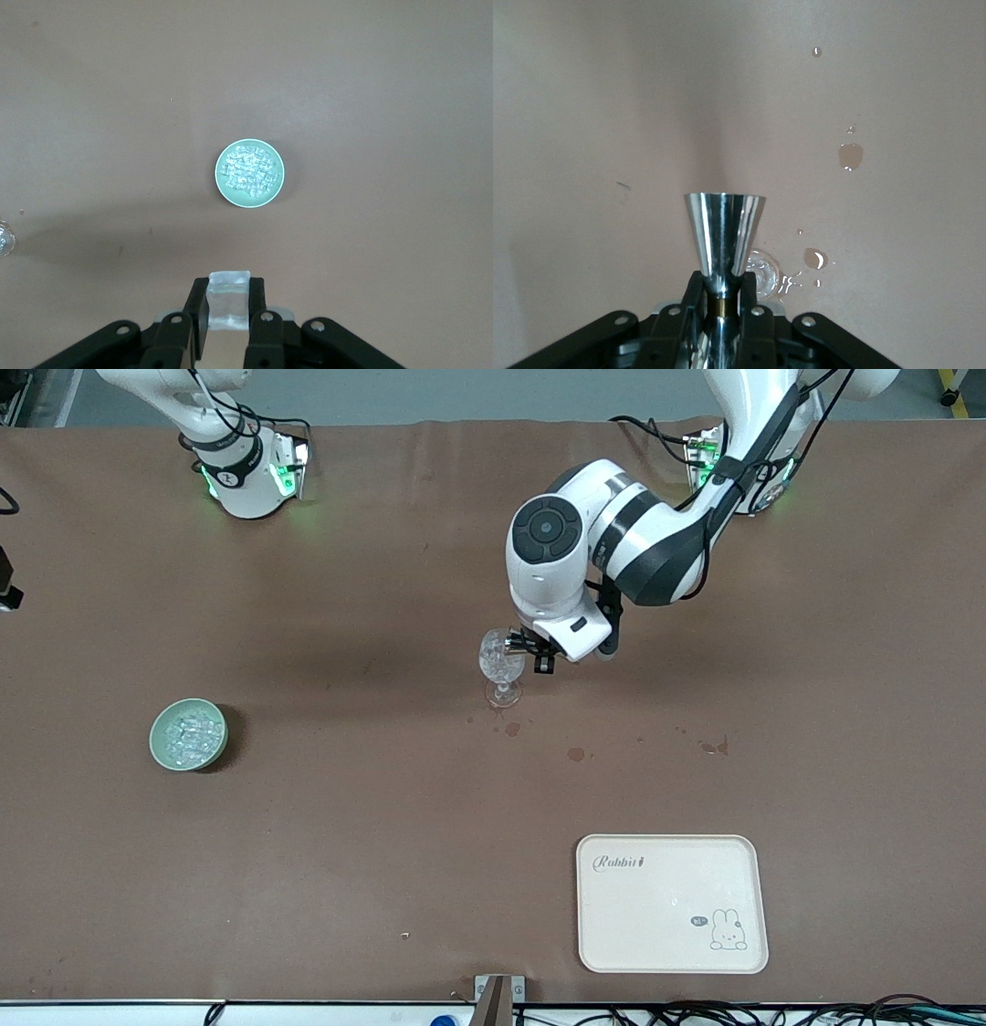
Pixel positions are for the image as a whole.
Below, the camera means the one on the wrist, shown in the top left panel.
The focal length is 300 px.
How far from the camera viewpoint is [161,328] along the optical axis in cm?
11.0

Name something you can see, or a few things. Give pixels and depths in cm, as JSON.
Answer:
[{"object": "pale green bowl", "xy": [219, 174], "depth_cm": 58.6}]

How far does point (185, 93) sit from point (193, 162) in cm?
14.2

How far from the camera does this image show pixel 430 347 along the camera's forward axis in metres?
0.684

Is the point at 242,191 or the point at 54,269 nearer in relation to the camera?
the point at 242,191

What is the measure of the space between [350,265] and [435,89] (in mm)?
410

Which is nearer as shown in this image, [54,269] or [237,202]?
[237,202]

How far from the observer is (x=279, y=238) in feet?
2.122

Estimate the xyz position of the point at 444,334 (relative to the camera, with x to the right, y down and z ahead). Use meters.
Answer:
(0.452, 0.344, 0.679)

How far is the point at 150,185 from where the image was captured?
0.632 metres

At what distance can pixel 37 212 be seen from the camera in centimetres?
64.0

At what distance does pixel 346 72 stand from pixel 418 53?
0.150m

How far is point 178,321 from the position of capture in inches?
4.50

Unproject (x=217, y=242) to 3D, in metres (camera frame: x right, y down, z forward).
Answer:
(-0.068, 0.124, 0.648)

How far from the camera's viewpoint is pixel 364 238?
0.646 meters

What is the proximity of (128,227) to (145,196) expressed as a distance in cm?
7.8

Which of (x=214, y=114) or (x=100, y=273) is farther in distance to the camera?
(x=100, y=273)

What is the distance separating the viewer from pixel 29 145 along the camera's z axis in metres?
0.620
